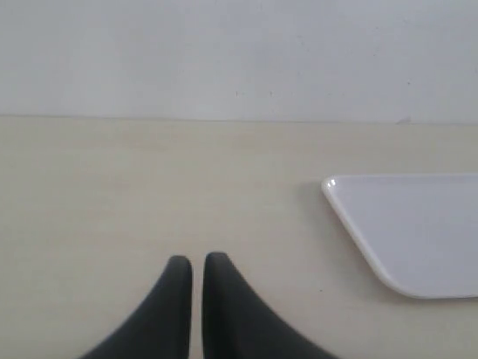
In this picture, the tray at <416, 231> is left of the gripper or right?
Right.
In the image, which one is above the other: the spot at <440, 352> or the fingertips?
The fingertips.
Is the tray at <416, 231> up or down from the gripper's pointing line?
Down.
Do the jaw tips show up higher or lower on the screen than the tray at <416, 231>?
Lower.
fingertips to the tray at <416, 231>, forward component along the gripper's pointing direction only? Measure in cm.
29.7 cm.
